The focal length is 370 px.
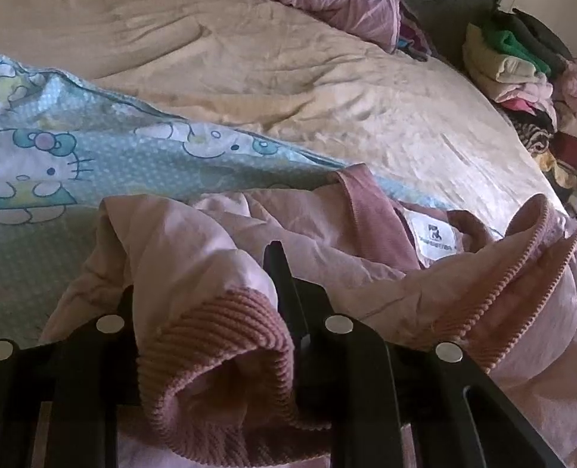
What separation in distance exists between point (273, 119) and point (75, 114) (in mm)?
238

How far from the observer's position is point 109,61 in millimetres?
385

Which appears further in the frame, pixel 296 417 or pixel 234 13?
pixel 234 13

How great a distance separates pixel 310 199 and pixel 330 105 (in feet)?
1.010

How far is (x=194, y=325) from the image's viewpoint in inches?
2.90

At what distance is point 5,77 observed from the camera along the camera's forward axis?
0.261m

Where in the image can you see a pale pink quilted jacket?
(537, 359)

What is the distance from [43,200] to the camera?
0.217 m

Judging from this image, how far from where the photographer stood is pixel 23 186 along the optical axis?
214 mm

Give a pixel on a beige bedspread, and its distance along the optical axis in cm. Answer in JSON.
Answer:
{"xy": [163, 43], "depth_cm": 47.0}

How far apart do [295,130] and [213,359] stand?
15.68 inches

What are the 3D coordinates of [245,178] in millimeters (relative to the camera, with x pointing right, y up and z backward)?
(-36, 47, -306)

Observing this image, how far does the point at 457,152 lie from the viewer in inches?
27.01

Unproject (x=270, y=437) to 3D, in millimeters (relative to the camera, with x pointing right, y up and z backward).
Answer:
(-2, -57, -90)

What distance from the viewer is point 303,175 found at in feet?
1.091

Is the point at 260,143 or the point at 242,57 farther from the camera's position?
the point at 242,57

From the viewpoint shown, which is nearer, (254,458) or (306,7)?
(254,458)

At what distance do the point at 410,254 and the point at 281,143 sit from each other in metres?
0.172

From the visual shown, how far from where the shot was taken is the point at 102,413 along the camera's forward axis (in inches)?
2.21
